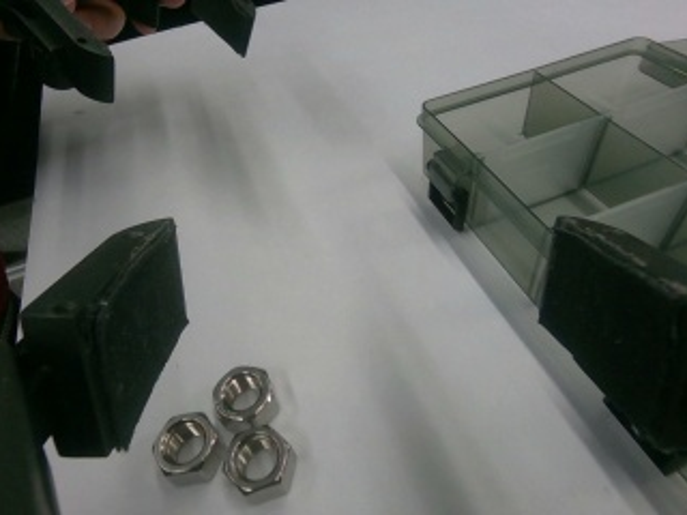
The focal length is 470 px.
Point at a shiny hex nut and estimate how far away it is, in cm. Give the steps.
Location: (245, 406)
Endpoints: (233, 369), (252, 426)
Apparent size = sqrt((252 - 233)^2 + (426 - 369)^2) = 60 px
Actual size ≈ 2.2 cm
Distance from the camera = focal length * actual size / apparent size = 470 * 2.2 / 60 = 17.2 cm
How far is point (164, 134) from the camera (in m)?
0.313
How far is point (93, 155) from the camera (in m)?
0.307
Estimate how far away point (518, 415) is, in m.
0.161
